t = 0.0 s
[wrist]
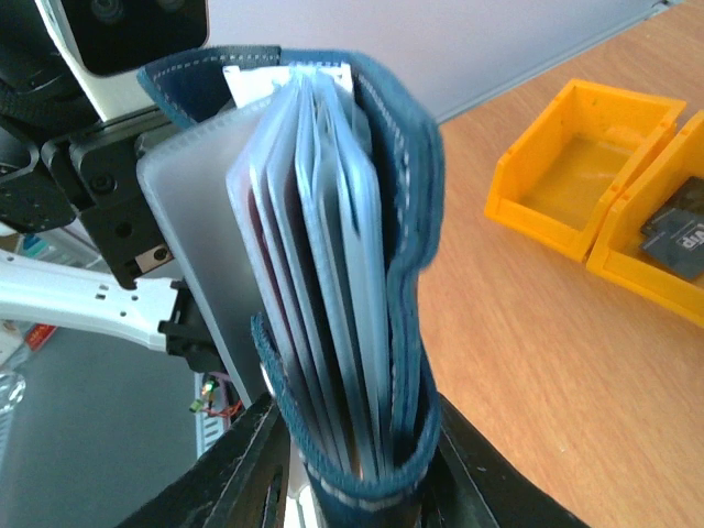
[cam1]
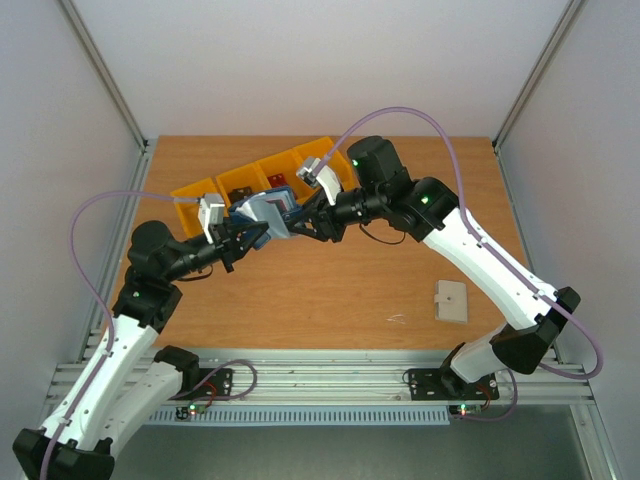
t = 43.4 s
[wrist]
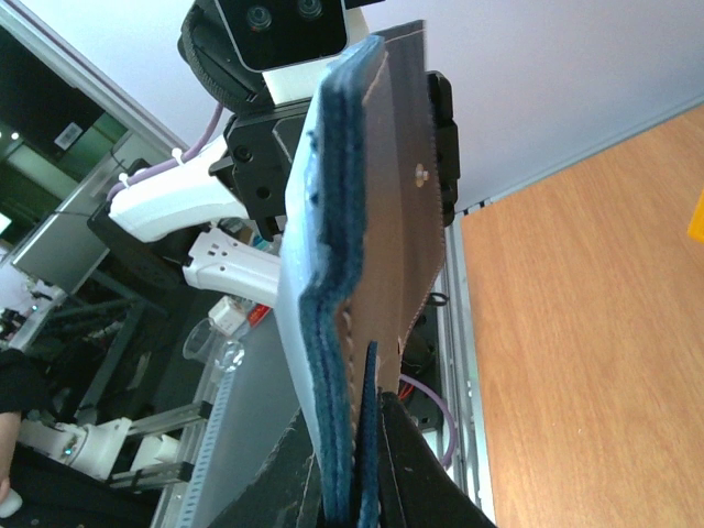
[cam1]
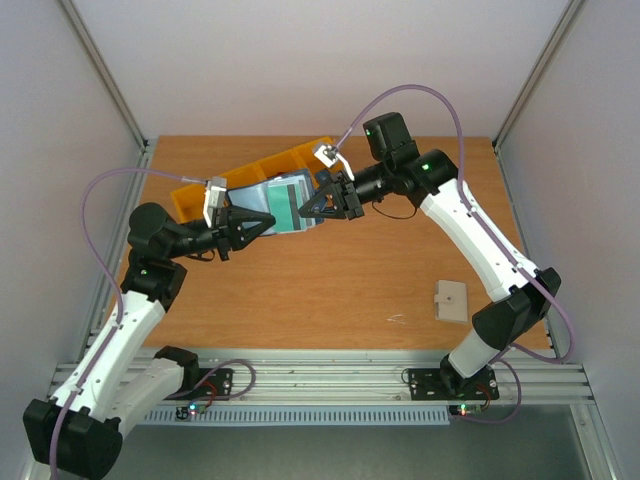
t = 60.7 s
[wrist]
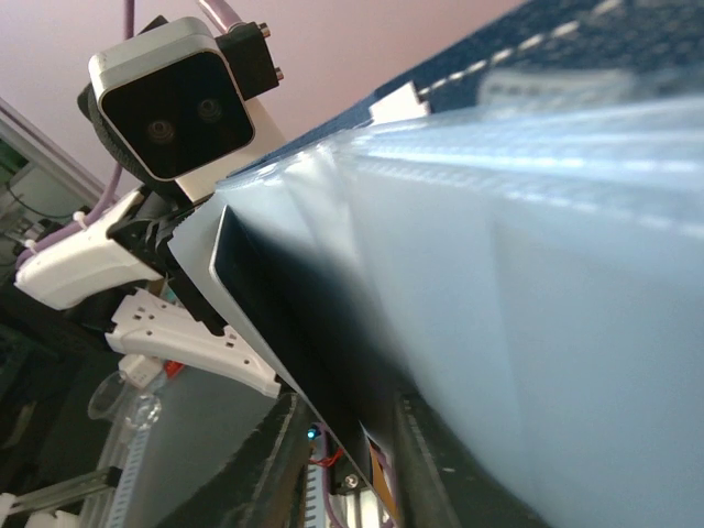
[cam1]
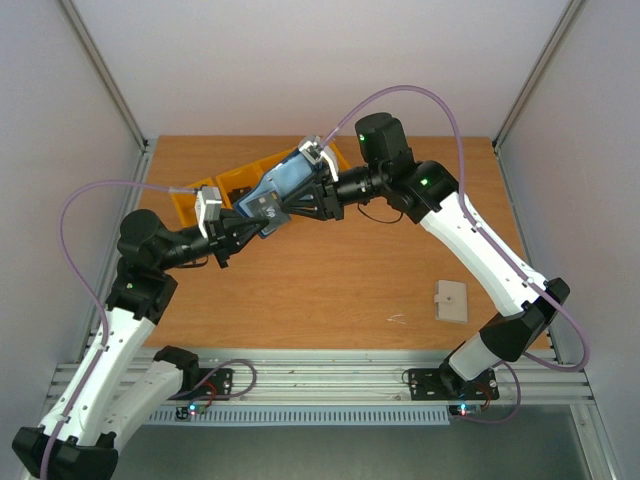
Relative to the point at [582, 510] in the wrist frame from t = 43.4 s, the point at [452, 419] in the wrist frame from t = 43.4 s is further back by 0.120 m.
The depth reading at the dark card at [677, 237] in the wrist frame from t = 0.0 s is 0.419 m.
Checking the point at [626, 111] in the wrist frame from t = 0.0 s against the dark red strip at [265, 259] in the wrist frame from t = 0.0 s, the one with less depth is the dark red strip at [265, 259] in the wrist frame from t = 0.0 s.
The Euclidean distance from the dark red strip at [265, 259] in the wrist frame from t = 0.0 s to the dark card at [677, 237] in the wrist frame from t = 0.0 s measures 0.484 m.
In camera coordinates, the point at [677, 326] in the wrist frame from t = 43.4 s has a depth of 0.408 m.
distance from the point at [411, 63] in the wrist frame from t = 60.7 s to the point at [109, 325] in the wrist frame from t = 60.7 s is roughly 0.483 m
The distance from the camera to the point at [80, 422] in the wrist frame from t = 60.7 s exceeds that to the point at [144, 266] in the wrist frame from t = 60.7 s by 2.225 m.
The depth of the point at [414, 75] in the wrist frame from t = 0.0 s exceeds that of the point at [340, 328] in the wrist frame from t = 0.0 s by 0.577 m.
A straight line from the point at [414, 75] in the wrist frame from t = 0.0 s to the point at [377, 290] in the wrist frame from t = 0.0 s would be 0.653 m long.
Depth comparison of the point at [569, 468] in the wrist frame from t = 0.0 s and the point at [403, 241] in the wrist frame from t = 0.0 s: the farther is the point at [569, 468] in the wrist frame from t = 0.0 s.
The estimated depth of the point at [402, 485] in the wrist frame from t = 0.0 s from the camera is 0.075 m.
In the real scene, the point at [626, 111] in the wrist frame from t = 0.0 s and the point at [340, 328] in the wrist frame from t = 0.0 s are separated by 0.520 m, point to point.
